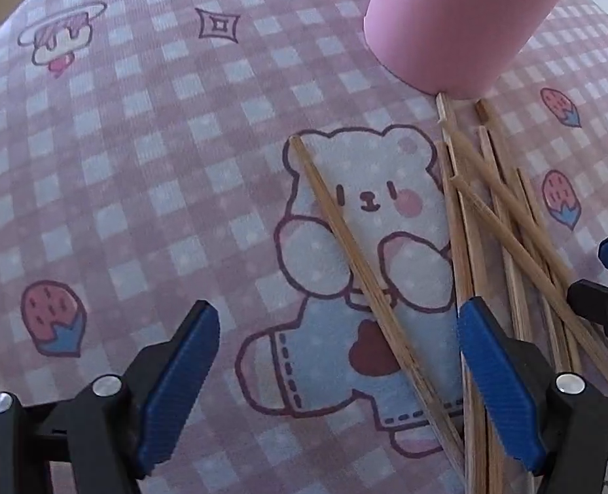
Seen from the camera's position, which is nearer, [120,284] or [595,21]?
[120,284]

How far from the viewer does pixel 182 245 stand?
0.466ft

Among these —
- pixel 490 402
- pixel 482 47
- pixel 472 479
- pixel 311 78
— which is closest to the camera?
pixel 490 402

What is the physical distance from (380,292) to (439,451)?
0.065 meters

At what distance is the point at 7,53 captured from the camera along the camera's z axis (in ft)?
0.512

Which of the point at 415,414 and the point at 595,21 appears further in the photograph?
the point at 595,21

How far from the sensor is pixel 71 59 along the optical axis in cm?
15.9

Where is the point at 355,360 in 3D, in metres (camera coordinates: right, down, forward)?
(0.017, 0.040, 0.138)

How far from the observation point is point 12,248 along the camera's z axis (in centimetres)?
13.0

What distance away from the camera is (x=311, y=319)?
0.460 feet

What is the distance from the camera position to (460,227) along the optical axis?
0.510 ft

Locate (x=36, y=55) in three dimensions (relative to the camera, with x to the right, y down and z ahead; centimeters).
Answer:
(-14.2, -9.2, 15.8)

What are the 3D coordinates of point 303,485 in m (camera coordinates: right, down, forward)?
(-0.002, 0.082, 0.121)

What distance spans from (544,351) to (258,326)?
11.7cm

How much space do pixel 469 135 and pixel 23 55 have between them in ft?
0.766

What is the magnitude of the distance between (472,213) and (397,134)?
1.88 inches

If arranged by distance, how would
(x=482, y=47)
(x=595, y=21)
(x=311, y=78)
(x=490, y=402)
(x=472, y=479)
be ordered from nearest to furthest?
(x=490, y=402), (x=472, y=479), (x=482, y=47), (x=311, y=78), (x=595, y=21)

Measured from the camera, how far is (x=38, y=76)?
0.154m

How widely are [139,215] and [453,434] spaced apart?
0.141m

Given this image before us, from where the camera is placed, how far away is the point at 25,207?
136 millimetres

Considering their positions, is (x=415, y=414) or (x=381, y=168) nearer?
(x=415, y=414)

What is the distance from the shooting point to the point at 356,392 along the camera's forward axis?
134 millimetres
